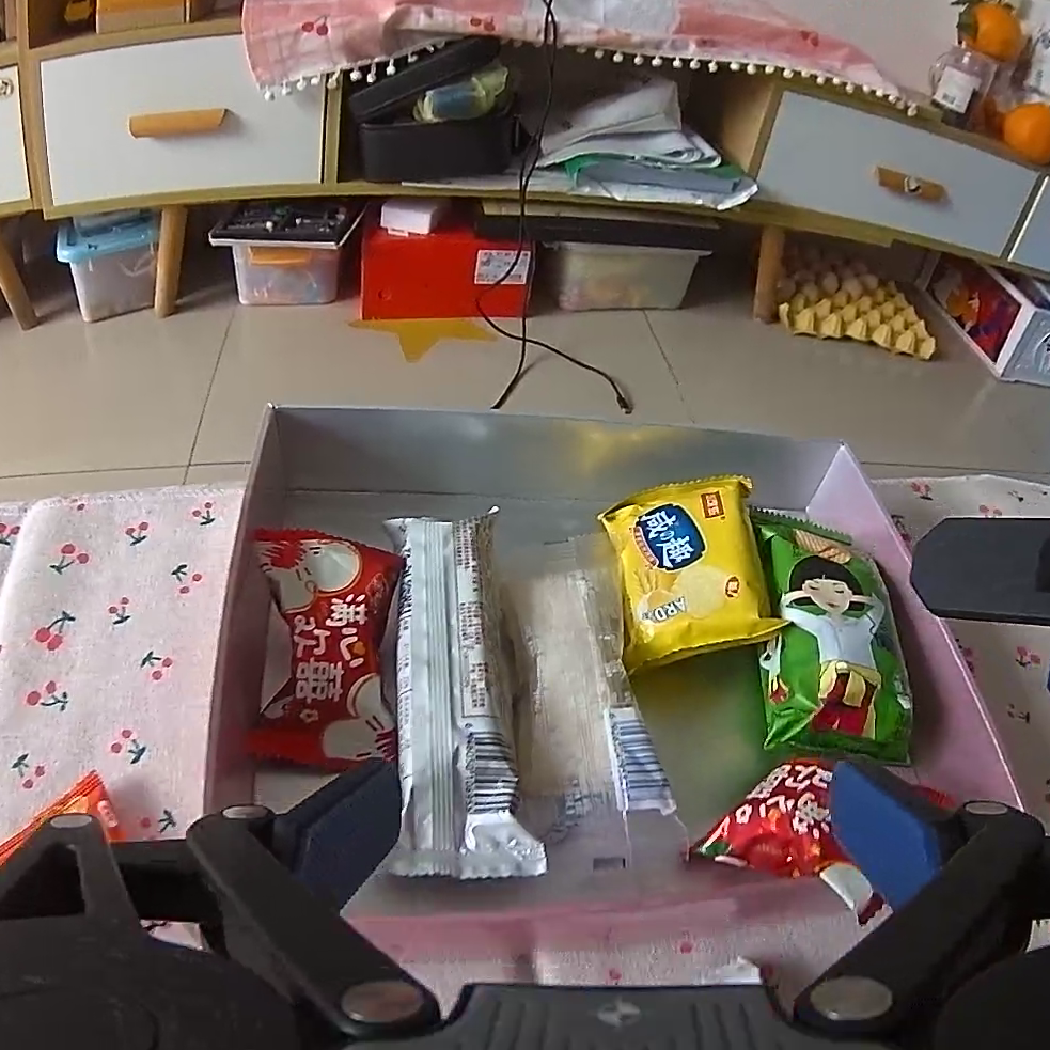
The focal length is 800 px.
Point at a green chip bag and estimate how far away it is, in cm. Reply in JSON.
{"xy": [837, 693], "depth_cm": 24.9}
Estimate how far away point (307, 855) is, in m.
0.095
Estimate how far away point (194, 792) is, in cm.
22.2
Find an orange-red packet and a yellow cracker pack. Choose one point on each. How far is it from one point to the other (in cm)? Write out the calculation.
Orange-red packet: pixel (96, 794), depth ≈ 20.4 cm
Yellow cracker pack: pixel (689, 573), depth ≈ 28.9 cm
Difference in the image plane ≈ 20.1 cm
Depth difference = 28.9 − 20.4 = 8.5 cm
Distance = √(difference in the image plane² + depth difference²) = √(20.1² + 8.5²) = 21.8 cm
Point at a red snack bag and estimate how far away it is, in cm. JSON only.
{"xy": [328, 717], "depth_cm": 23.2}
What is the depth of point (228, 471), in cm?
76.6
